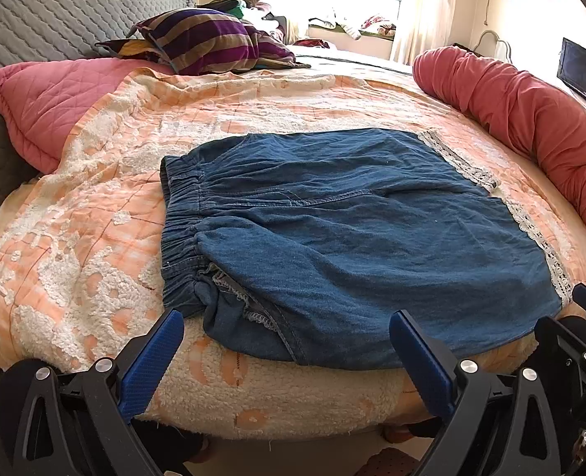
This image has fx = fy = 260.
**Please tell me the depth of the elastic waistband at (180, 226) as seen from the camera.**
20.0 cm

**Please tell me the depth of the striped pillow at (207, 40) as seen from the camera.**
52.6 cm

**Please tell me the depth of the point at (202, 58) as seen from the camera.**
54.1 cm

